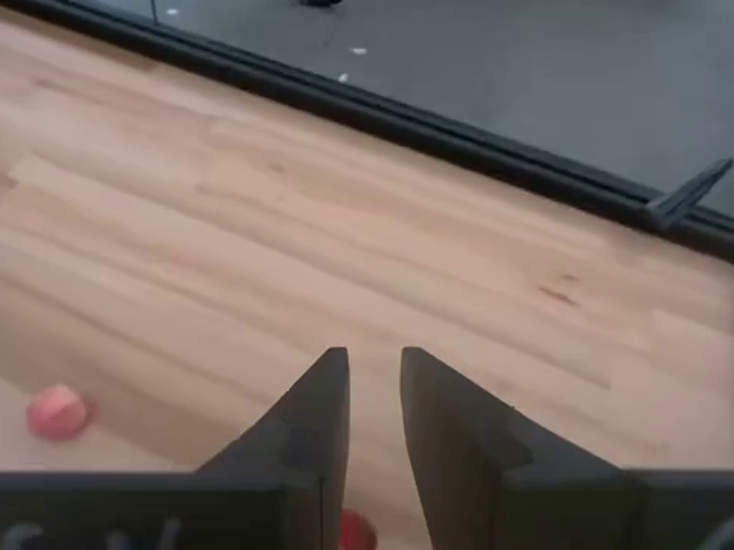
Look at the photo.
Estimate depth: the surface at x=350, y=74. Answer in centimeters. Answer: The depth is 175.3 cm.
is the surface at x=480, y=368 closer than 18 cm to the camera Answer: no
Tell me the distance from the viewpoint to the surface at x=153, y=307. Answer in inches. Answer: About 11.7 in from the camera.
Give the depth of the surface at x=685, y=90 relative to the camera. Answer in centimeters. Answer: Approximately 196.6 cm.
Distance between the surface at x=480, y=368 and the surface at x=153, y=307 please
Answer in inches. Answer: It comes to 8.1 in.
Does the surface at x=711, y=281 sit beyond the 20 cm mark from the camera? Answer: yes
